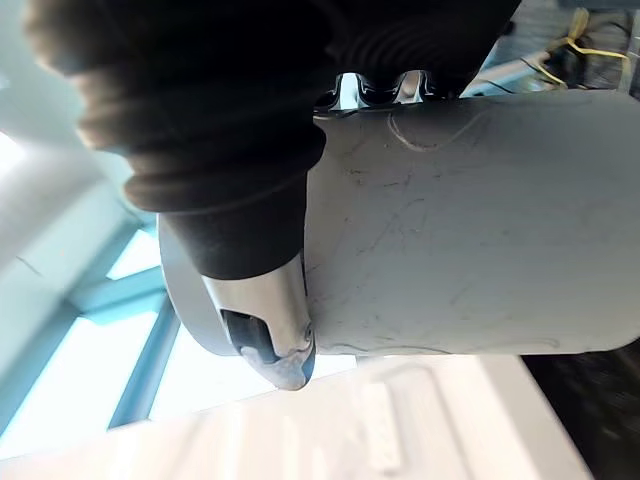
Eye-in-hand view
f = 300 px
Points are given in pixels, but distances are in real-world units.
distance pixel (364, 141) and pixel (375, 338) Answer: 5.6 centimeters
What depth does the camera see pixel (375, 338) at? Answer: 9.0 centimeters
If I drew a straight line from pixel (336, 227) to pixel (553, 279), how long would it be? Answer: 6.3 centimeters
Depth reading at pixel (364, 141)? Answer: 7.7 centimeters
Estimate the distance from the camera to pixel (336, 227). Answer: 7.8 centimeters
